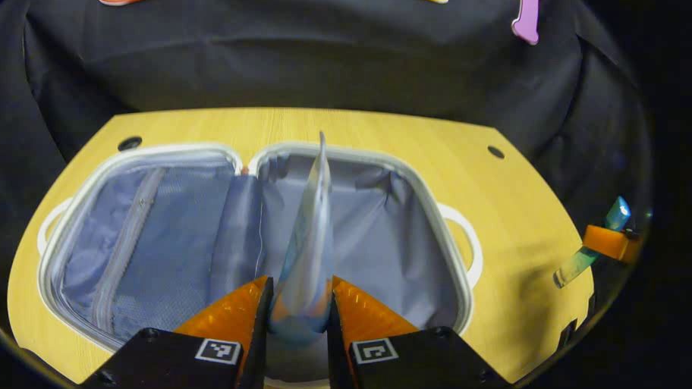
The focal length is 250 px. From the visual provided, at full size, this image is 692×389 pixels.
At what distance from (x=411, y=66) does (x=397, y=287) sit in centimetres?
48.9

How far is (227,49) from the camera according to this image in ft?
1.147

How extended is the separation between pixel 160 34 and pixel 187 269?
503 mm

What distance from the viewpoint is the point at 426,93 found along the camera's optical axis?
528 mm

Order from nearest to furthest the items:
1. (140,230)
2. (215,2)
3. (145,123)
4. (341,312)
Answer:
(341,312), (140,230), (215,2), (145,123)

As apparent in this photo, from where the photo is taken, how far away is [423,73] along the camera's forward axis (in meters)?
0.479

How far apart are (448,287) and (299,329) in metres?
0.182

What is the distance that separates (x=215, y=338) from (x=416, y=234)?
252mm

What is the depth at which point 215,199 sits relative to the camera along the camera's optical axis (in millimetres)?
229

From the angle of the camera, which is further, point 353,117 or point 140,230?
point 353,117

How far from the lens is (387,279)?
10.05 inches

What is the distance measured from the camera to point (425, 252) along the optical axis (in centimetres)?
26.4

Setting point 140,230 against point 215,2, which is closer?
point 140,230

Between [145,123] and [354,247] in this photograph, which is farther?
[145,123]

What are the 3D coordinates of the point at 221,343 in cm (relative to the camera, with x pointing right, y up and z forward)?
(-4.0, -6.2, 6.2)

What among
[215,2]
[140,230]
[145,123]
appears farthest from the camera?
[145,123]

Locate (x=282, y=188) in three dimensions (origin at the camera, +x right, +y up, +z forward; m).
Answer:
(-0.083, 0.009, 0.311)

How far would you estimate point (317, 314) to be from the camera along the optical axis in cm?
10.3

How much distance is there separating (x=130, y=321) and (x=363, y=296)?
0.189 metres

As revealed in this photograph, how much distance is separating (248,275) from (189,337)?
12.0 cm

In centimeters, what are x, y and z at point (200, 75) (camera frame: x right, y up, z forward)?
(-28.8, 27.8, 37.5)

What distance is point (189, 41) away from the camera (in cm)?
30.9

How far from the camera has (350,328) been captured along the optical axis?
3.51 inches
